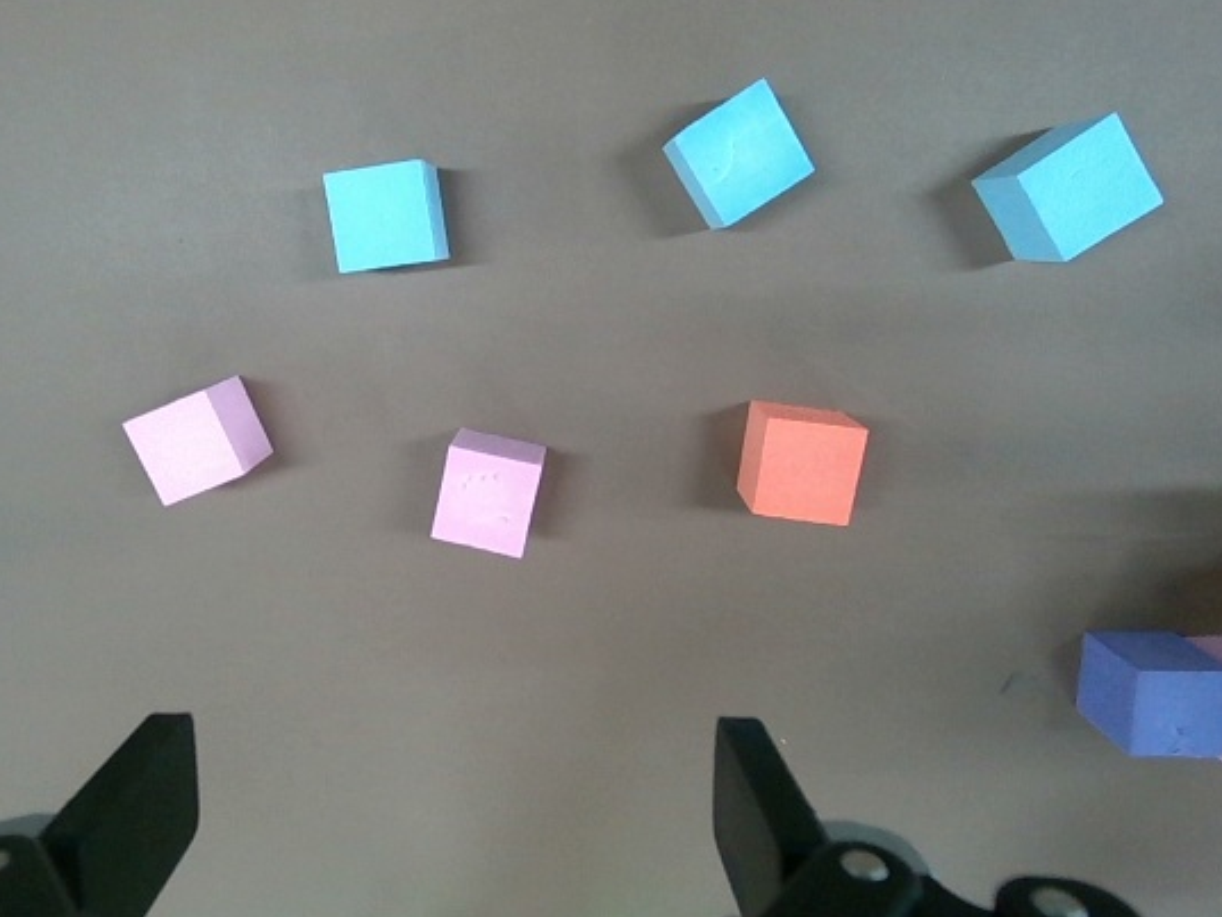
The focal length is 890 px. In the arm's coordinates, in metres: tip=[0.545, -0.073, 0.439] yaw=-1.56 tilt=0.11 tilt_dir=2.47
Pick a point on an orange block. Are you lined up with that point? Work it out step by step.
Orange block: pixel (804, 453)
Going straight down, the gripper lands at: (540, 413)
Offset right in the image: about 0.162 m
Offset up in the image: about -0.018 m
Image right, in the arm's axes = (cos(yaw), sin(yaw)) = (cos(-1.56), sin(-1.56)) = (0.011, -1.000)
Image up, in the arm's axes = (-sin(yaw), cos(yaw)) = (1.000, 0.011)
Move = offset right * image right + offset up * image up = 0.162 * (0.011, -1.000) + (-0.018) * (1.000, 0.011) = (-0.016, -0.162) m
Target = tip + move = (0.545, -0.073) + (-0.016, -0.162) = (0.529, -0.235) m
Distance to move = sqrt((-0.016)^2 + (-0.162)^2) = 0.163 m
Lined up (within 0.02 m)? 0.163 >= 0.02, so no
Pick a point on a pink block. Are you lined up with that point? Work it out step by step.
Pink block: pixel (196, 442)
Going straight down, the gripper lands at: (540, 413)
Offset right in the image: about -0.217 m
Offset up in the image: about -0.009 m
Image right, in the arm's axes = (cos(yaw), sin(yaw)) = (cos(-1.56), sin(-1.56)) = (0.011, -1.000)
Image up, in the arm's axes = (-sin(yaw), cos(yaw)) = (1.000, 0.011)
Move = offset right * image right + offset up * image up = -0.217 * (0.011, -1.000) + (-0.009) * (1.000, 0.011) = (-0.011, 0.217) m
Target = tip + move = (0.545, -0.073) + (-0.011, 0.217) = (0.534, 0.144) m
Distance to move = sqrt((-0.011)^2 + 0.217^2) = 0.217 m
Lined up (within 0.02 m)? 0.217 >= 0.02, so no
